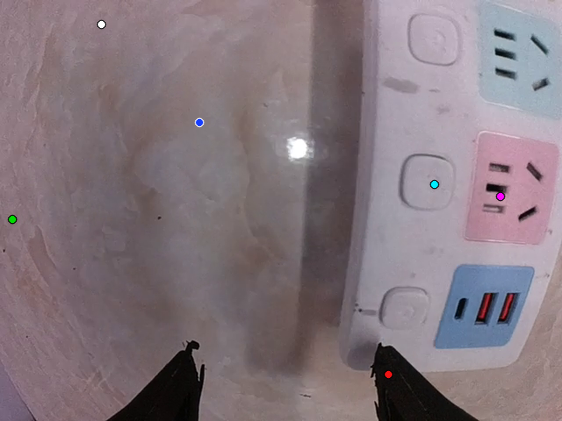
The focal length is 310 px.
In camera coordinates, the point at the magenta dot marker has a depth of 0.078 m.
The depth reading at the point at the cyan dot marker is 0.081 m.
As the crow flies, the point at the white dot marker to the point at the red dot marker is 0.192 m.
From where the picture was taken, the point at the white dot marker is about 0.118 m away.
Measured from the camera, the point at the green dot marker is 0.164 m away.
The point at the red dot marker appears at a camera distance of 0.080 m.
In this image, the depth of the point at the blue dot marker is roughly 0.122 m.
